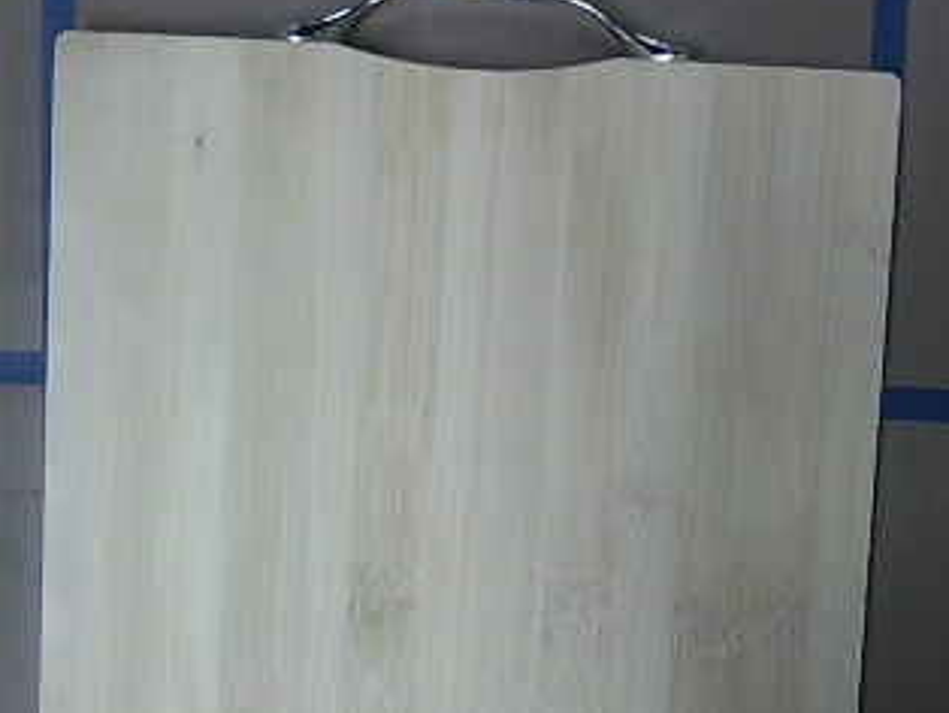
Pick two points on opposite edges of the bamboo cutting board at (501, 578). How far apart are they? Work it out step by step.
Physical span ~ 24.2 cm
Edges: (45, 555), (863, 597)
Span in the image = sqrt((863 - 45)**2 + (597 - 555)**2) = 819 px
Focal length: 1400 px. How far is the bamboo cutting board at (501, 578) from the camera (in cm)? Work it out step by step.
Distance from the camera = focal length * physical span / span in the image = 1400 * 24.2 / 819 = 41.4 cm
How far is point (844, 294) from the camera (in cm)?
40.2
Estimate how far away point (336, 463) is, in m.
0.410
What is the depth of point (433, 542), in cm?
41.1
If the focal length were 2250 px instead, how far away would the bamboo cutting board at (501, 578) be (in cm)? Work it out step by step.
Distance from the camera = focal length * physical span / span in the image = 2250 * 24.2 / 819 = 66.5 cm
